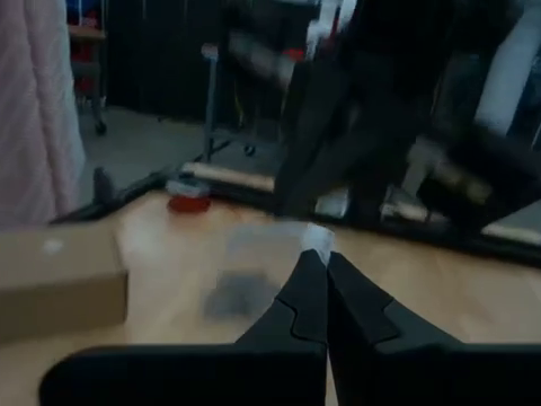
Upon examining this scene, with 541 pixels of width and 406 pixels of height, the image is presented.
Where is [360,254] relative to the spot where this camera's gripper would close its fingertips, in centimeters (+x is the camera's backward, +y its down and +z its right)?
(-40.1, 5.3, 11.1)

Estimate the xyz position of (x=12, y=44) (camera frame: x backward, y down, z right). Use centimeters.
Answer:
(-100.9, -42.2, -68.5)

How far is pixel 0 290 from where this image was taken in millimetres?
273

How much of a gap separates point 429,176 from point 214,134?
9.781ft

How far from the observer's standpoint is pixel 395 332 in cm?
6.0

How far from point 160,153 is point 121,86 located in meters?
1.948

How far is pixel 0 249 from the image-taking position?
0.319m

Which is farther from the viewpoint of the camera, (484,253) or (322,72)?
(484,253)

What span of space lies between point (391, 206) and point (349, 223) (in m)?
0.100

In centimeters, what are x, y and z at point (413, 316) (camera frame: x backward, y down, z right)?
(-6.6, 2.1, 2.7)

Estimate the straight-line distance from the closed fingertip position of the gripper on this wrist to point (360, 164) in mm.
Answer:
82

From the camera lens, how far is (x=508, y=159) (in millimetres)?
167

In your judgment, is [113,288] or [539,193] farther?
[539,193]

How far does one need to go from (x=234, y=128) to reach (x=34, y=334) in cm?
348.9

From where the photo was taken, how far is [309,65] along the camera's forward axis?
183 millimetres

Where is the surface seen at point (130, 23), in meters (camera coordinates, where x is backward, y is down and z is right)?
(-4.660, -2.250, -1.748)

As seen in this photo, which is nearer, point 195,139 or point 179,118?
point 195,139

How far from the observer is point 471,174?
0.185 metres

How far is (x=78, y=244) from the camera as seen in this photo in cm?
34.2

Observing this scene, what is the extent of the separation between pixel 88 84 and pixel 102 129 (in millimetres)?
483

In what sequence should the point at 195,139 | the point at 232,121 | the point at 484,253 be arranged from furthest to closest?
the point at 195,139 > the point at 232,121 > the point at 484,253

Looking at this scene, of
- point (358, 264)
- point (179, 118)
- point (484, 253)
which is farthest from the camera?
point (179, 118)

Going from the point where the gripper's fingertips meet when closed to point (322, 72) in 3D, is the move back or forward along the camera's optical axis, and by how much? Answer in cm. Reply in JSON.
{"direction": "forward", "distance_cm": 7.2}

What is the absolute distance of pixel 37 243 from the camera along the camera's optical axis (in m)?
0.336

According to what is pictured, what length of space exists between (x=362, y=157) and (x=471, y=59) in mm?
74

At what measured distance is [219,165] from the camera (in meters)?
3.296

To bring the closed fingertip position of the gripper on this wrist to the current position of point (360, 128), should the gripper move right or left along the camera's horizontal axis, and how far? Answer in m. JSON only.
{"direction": "right", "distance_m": 0.027}
